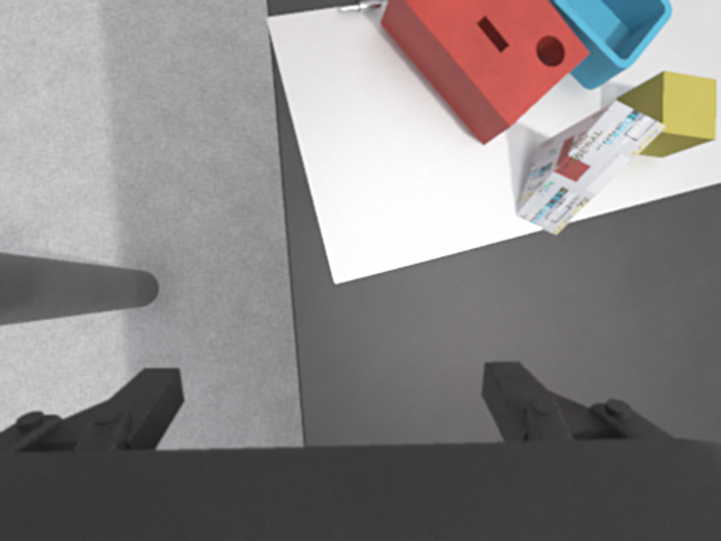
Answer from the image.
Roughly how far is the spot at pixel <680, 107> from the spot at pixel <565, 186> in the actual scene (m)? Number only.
0.125
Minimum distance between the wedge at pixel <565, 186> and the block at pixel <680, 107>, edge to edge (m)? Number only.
0.041
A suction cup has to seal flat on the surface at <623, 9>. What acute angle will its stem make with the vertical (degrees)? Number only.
89
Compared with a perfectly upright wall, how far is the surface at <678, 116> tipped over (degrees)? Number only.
90
